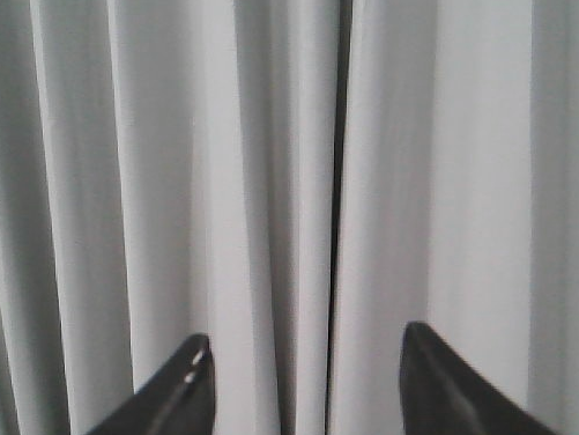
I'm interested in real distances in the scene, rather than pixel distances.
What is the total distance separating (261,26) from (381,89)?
154 millimetres

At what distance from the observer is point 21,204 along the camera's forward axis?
2.372 ft

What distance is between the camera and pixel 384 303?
2.218 ft

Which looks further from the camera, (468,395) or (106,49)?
(106,49)

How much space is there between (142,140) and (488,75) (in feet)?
1.314

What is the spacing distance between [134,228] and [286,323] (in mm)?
213

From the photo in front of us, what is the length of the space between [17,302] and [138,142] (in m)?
0.258

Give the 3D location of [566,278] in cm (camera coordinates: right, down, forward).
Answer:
(33.0, 7.2, 67.5)

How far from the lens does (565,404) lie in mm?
696

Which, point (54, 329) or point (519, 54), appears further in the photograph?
point (54, 329)

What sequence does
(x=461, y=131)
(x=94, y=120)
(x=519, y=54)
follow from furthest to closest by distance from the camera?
(x=94, y=120) > (x=461, y=131) > (x=519, y=54)

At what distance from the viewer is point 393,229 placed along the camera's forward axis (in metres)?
0.669

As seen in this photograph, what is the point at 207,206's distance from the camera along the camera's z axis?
69.1cm

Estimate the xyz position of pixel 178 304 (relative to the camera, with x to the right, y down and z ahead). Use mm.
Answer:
(-139, 110, 721)

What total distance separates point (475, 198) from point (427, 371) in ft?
1.960

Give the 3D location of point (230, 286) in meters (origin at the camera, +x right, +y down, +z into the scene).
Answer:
(-0.070, 0.082, 0.681)

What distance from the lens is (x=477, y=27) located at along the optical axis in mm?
624

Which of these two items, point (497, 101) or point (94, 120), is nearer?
point (497, 101)

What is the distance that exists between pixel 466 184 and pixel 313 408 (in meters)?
0.322

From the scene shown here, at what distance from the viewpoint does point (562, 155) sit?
64.9 centimetres

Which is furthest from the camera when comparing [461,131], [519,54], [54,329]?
[54,329]

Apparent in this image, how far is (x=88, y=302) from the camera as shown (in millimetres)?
727

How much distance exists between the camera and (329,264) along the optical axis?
66.7 centimetres
